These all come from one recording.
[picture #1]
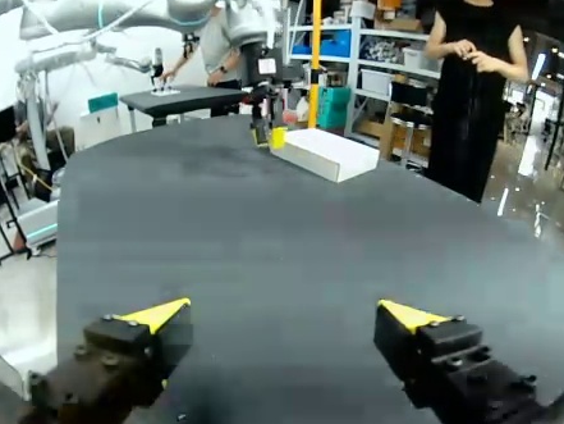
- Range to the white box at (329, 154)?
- 20.6 inches
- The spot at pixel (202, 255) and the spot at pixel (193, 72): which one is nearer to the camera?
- the spot at pixel (202, 255)
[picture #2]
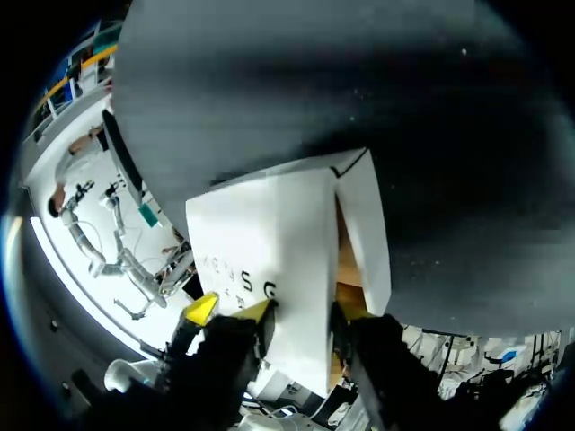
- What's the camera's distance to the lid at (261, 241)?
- 4.3 inches
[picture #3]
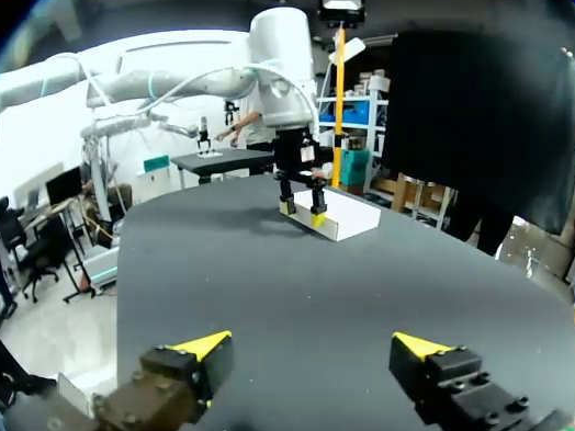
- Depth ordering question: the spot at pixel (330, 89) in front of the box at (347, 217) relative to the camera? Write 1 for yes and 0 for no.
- 0
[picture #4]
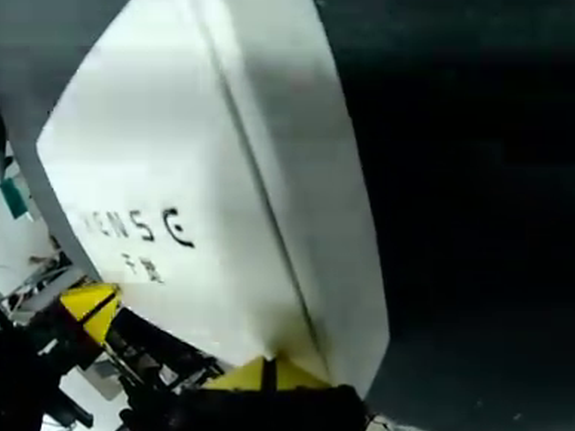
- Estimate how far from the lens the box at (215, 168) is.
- 2.8 inches
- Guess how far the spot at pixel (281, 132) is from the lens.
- 2.6 inches
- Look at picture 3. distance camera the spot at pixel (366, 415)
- 5.5 inches
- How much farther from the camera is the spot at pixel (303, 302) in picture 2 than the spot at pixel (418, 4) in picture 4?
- 1.5 inches
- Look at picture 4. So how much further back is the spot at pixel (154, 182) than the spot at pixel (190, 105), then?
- 1.0 inches
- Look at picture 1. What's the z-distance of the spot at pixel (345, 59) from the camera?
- 103.6 inches
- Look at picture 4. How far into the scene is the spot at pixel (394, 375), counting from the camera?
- 5.2 inches
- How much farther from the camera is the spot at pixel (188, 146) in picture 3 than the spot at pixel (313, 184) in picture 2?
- 108.0 inches
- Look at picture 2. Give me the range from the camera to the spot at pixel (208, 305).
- 6.4 inches
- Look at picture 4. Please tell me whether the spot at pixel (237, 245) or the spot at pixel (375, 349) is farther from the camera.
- the spot at pixel (375, 349)
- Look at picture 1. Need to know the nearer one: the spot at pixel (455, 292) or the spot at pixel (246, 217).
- the spot at pixel (455, 292)
